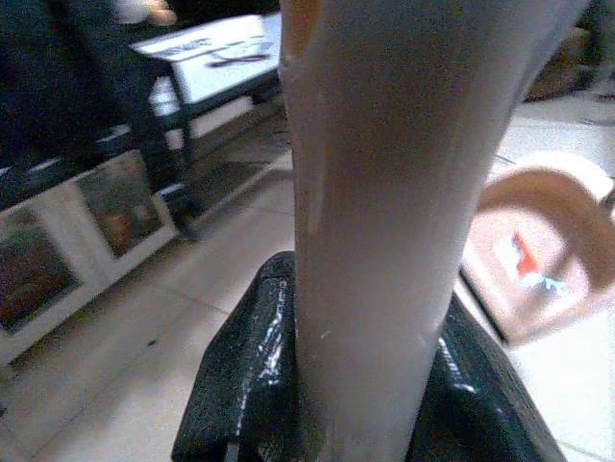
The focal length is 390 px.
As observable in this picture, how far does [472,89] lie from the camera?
0.165ft

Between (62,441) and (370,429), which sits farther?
(62,441)

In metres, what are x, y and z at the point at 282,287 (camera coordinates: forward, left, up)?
(0.071, 0.005, -0.010)

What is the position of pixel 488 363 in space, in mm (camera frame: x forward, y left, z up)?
(58, -26, -20)

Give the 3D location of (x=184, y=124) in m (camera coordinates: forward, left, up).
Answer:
(0.551, 0.178, 0.151)

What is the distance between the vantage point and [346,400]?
5.7cm

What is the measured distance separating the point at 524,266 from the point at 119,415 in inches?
34.76

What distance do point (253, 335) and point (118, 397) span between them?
3.351 feet

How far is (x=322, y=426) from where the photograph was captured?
0.199 feet

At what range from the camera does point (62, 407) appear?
2.994 ft

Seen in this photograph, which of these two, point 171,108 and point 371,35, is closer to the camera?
point 371,35

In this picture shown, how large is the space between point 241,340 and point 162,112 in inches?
21.08

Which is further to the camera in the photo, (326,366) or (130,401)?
(130,401)

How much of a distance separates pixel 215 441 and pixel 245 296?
25 mm

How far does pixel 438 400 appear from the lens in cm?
5.6

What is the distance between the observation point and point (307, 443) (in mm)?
63

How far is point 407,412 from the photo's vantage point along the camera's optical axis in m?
0.058

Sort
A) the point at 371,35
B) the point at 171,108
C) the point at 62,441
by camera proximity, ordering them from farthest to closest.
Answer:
the point at 62,441, the point at 171,108, the point at 371,35

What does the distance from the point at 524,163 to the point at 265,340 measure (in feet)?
2.168

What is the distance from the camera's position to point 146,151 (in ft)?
1.441

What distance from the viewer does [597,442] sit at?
0.708m

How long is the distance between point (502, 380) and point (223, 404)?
0.131ft

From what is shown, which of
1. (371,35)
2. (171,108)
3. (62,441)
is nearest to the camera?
(371,35)
